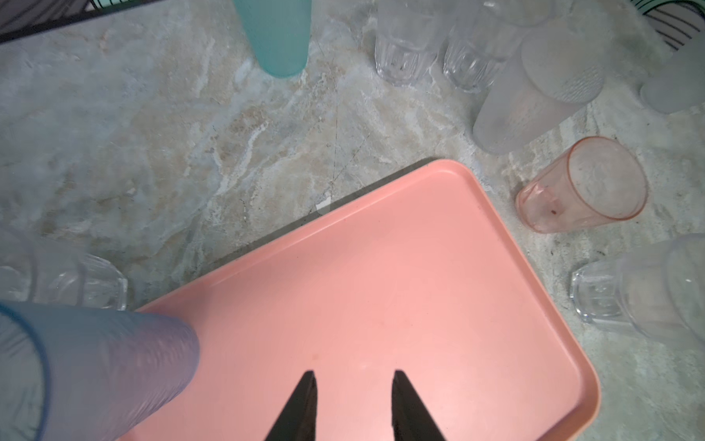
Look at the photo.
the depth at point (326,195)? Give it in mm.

281

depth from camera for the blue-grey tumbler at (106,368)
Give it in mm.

122

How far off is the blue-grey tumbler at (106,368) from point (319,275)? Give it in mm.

157

